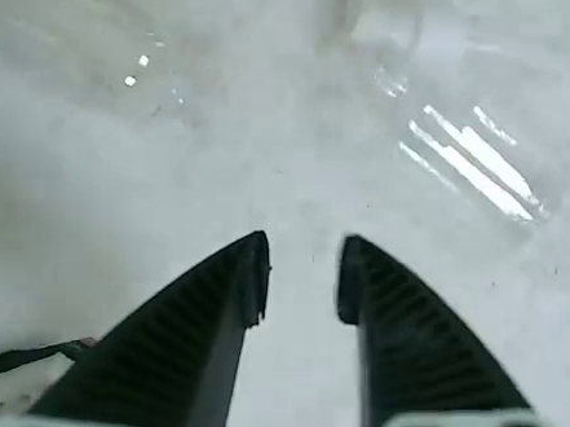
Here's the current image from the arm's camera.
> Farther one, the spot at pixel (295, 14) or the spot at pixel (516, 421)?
The spot at pixel (295, 14).
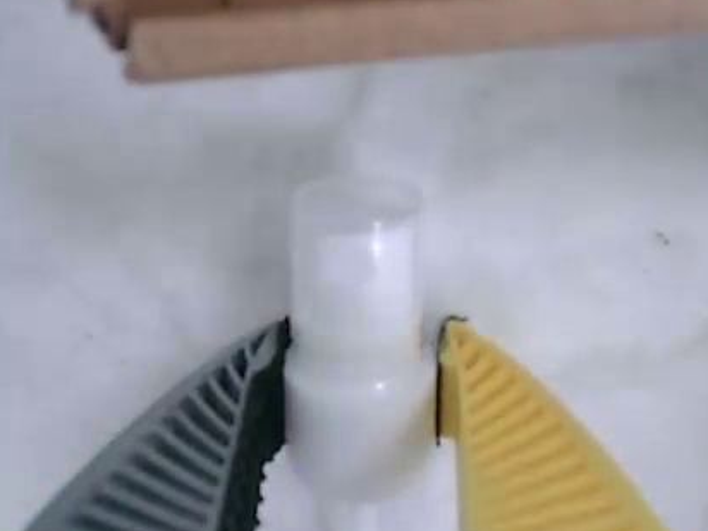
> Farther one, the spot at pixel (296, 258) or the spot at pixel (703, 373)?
The spot at pixel (703, 373).
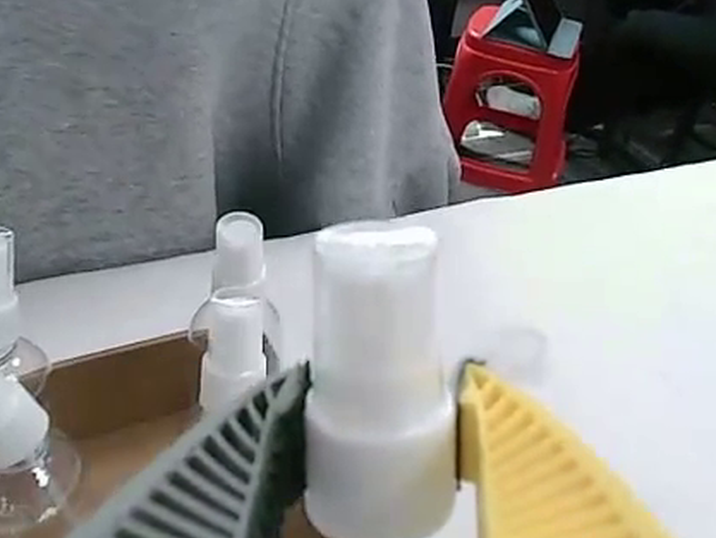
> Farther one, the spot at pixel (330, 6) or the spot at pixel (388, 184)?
The spot at pixel (388, 184).
